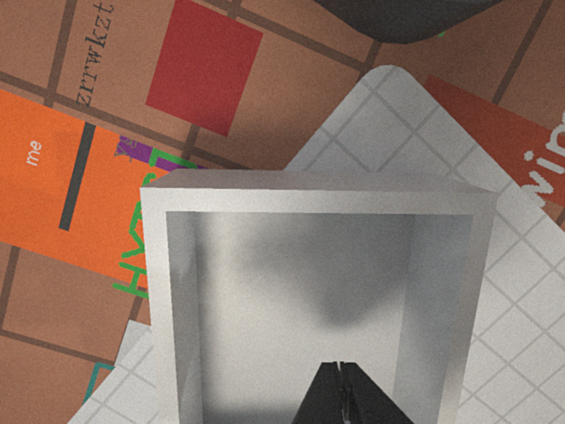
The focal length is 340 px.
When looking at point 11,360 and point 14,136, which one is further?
point 11,360

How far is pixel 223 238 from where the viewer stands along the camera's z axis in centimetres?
13.8

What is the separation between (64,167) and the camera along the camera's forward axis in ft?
0.43

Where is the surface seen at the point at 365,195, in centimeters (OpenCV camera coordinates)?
(2.4, -0.5, 9.7)

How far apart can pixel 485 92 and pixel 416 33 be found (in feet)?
0.14

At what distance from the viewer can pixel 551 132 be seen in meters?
0.14

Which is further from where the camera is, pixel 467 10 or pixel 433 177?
pixel 433 177

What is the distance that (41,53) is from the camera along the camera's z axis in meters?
0.12

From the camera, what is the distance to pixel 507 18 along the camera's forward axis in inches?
4.92

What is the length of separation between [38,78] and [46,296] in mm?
88

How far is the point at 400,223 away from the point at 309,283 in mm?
45

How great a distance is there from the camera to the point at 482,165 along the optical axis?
13.8cm

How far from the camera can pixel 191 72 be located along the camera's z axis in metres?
0.12

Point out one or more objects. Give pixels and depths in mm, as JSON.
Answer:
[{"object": "tray", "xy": [310, 288], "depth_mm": 145}]

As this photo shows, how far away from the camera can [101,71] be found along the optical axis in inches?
4.85

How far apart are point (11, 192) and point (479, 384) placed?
0.738 ft

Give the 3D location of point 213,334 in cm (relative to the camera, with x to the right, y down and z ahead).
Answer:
(-3.0, 5.4, 14.9)

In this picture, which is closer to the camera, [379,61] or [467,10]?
[467,10]
